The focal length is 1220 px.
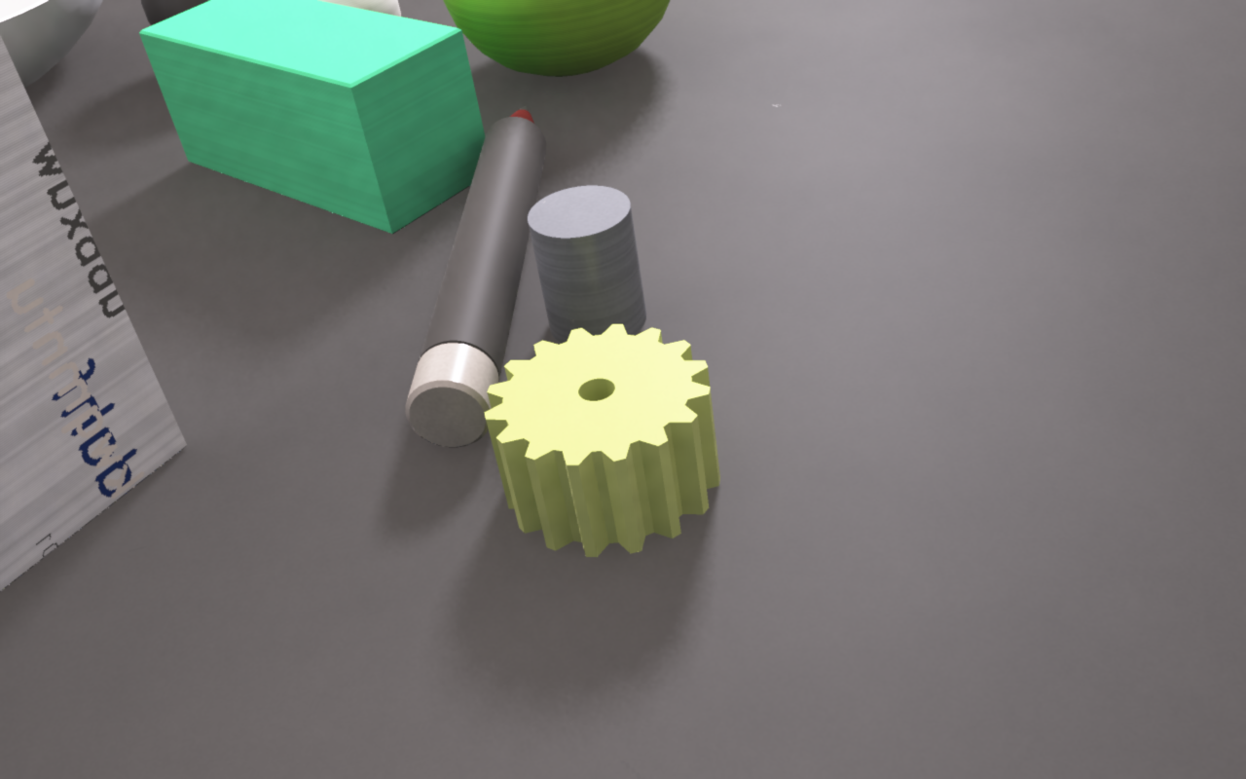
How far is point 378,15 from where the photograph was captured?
34.6cm

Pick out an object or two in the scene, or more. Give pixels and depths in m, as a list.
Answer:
- cylinder (588,261): 0.263 m
- marker (479,288): 0.272 m

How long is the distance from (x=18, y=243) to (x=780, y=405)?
0.149 metres

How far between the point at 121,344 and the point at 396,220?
0.101 metres

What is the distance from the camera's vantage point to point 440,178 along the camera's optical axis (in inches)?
13.37

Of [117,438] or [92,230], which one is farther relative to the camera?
[92,230]

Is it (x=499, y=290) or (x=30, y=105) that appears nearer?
(x=30, y=105)

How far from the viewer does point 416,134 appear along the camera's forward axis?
1.076ft

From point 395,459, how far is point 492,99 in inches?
7.05

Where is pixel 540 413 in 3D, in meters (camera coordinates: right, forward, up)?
(-0.015, 0.224, -0.004)

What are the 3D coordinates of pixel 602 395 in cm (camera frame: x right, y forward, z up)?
(-0.4, 23.2, -0.1)

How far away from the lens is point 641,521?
0.734ft

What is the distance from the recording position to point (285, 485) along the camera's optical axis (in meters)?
0.253

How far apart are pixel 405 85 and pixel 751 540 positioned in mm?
166

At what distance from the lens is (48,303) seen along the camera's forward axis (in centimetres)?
23.1

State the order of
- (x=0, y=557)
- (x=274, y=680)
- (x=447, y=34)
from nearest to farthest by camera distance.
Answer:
1. (x=274, y=680)
2. (x=0, y=557)
3. (x=447, y=34)

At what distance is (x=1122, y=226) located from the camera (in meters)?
0.288

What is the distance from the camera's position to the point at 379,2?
1.337 feet
